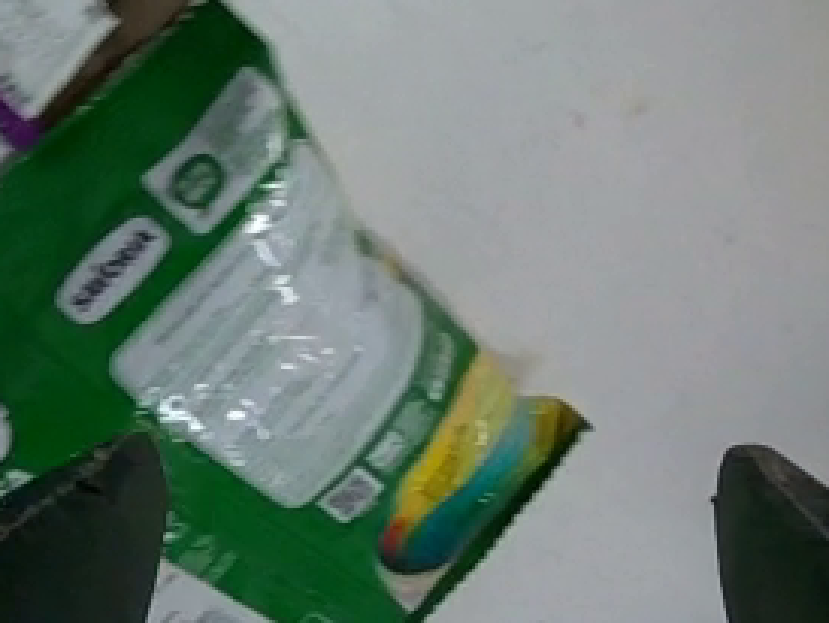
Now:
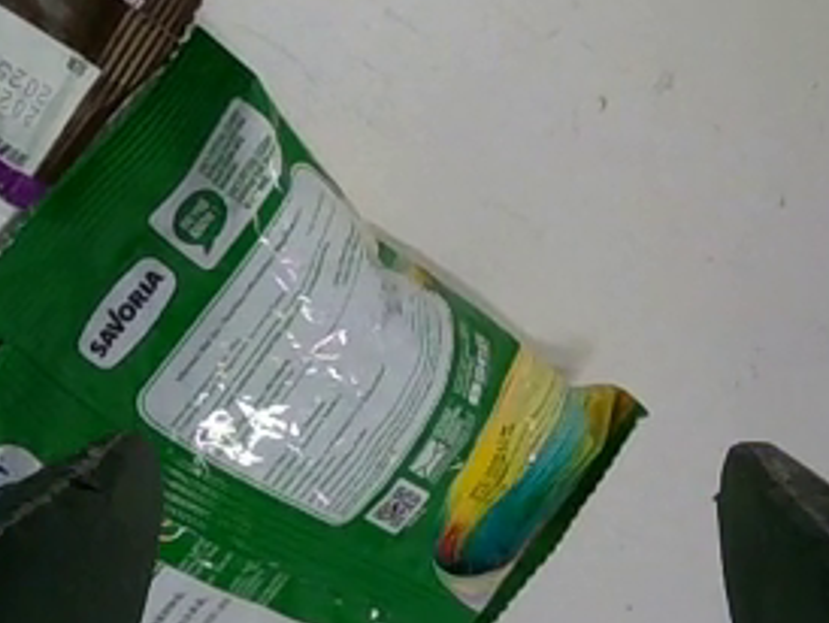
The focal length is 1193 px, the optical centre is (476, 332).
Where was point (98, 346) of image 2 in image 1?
[78, 300]
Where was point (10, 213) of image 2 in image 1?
[1, 155]
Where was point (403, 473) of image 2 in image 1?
[360, 462]
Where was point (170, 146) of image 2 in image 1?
[173, 107]
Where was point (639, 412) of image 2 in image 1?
[583, 427]
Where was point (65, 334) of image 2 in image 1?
[45, 284]
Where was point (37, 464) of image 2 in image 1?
[3, 416]
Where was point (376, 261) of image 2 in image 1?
[357, 247]
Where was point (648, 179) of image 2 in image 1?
[612, 201]
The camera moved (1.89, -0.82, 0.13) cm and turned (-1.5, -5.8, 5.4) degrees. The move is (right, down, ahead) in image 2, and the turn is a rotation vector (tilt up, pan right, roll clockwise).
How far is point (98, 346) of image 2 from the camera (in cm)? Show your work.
In image 1: (78, 300)
Lens distortion: small
Corrected for the turn = (78, 300) rotated by (1.5, 5.8, -5.4) degrees = (205, 301)
Parallax in x = 205 − 98 = 107 px
Pixels from centre = 205 − 476 = -271 px
Depth = (focal length × move right − pixels from centre × move ahead) / parallax = (1193 × 1.89 − (-271) × 0.13) / 107 = (2254.77 − (-35.23)) / 107 = 2290 / 107 = 21.4 cm
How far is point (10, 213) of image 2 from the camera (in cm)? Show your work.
In image 1: (1, 155)
Lens distortion: small
Corrected for the turn = (1, 155) rotated by (1.5, 5.8, -5.4) degrees = (119, 168)
Parallax in x = 119 − 10 = 109 px
Pixels from centre = 119 − 476 = -357 px
Depth = (focal length × move right − pixels from centre × move ahead) / parallax = (1193 × 1.89 − (-357) × 0.13) / 109 = (2254.77 − (-46.41)) / 109 = 2301.18 / 109 = 21.1 cm
